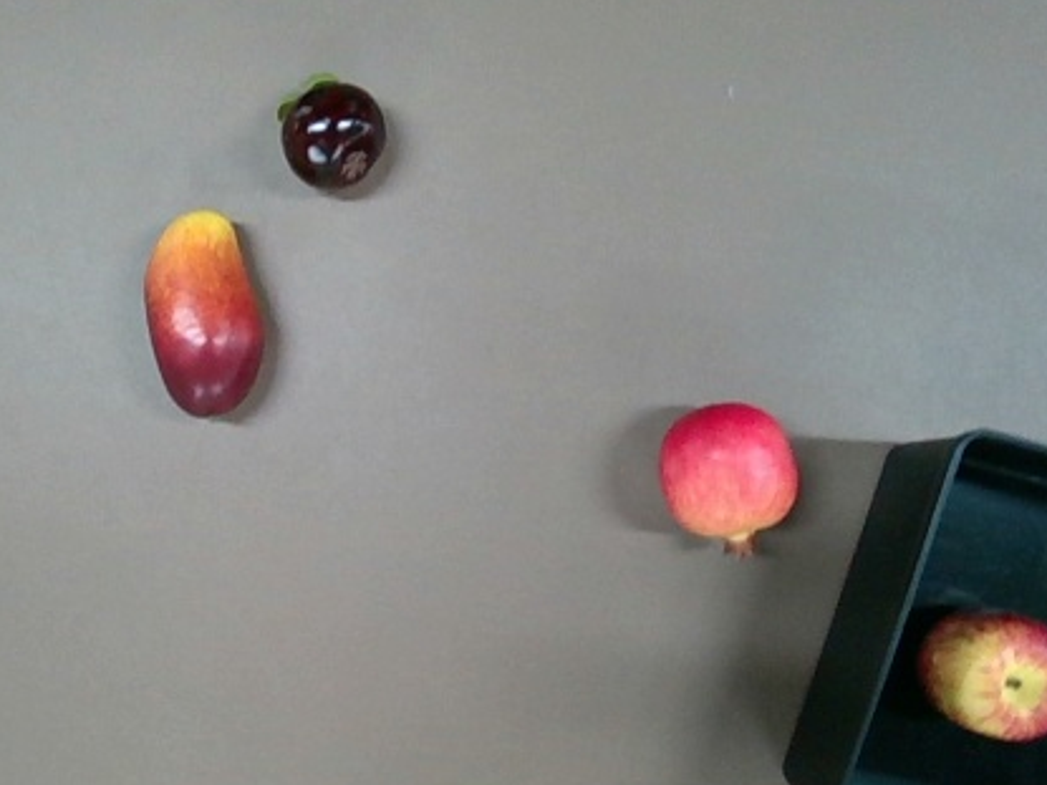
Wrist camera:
Suppose a caption reads 'the apple at (997, 672) appears on the right side of the small red fruit at (727, 470)'. Is the caption in error?
a: yes
b: no
-> b
Suppose the small red fruit at (727, 470) is centered in the frame; which way should the camera turn to center the apple at (997, 672) instead, left or right?
a: left
b: right
-> b
